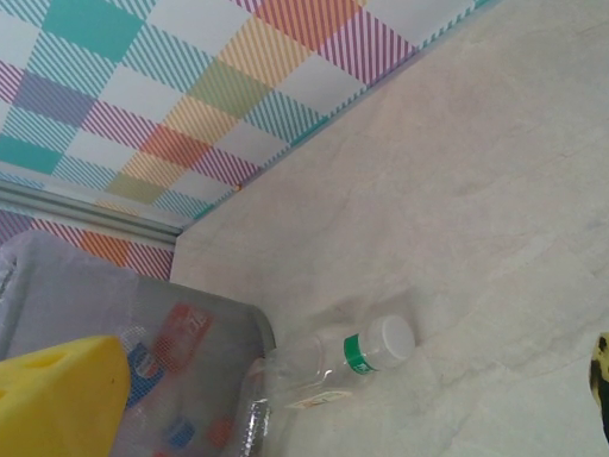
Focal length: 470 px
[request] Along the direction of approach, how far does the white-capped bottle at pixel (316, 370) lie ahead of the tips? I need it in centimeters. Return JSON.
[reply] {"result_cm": 24.6}
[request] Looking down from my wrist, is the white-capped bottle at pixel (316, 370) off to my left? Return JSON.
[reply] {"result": true}
